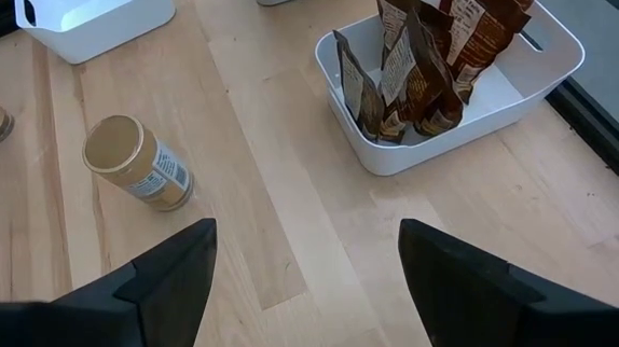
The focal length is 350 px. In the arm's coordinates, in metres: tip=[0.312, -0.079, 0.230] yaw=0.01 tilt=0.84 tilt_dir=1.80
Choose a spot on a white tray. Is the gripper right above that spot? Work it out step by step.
White tray: pixel (528, 71)
Where the gripper would land: (348, 304)
Offset right in the picture: about 0.192 m
Offset up in the picture: about 0.204 m
Picture right, in the arm's axes = (cos(yaw), sin(yaw)) = (cos(0.01), sin(0.01)) = (1.000, 0.010)
Picture up, in the arm's axes = (-sin(yaw), cos(yaw)) = (-0.010, 1.000)
Move = offset right * picture right + offset up * picture up = 0.192 * (1.000, 0.010) + 0.204 * (-0.010, 1.000) = (0.190, 0.206) m
New position = tip + move = (0.312, -0.079) + (0.190, 0.206) = (0.502, 0.127) m
Distance to move = sqrt(0.190^2 + 0.206^2) = 0.280 m
Lined up (within 0.02 m)? 0.280 >= 0.02, so no
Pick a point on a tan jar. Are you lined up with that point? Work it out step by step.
Tan jar: pixel (126, 155)
Where the gripper would land: (348, 304)
Offset right in the picture: about -0.169 m
Offset up in the picture: about 0.111 m
Picture right, in the arm's axes = (cos(yaw), sin(yaw)) = (cos(0.01), sin(0.01)) = (1.000, 0.010)
Picture up, in the arm's axes = (-sin(yaw), cos(yaw)) = (-0.010, 1.000)
Move = offset right * picture right + offset up * picture up = -0.169 * (1.000, 0.010) + 0.111 * (-0.010, 1.000) = (-0.170, 0.109) m
New position = tip + move = (0.312, -0.079) + (-0.170, 0.109) = (0.142, 0.030) m
Distance to move = sqrt((-0.170)^2 + 0.109^2) = 0.202 m
Lined up (within 0.02 m)? 0.202 >= 0.02, so no
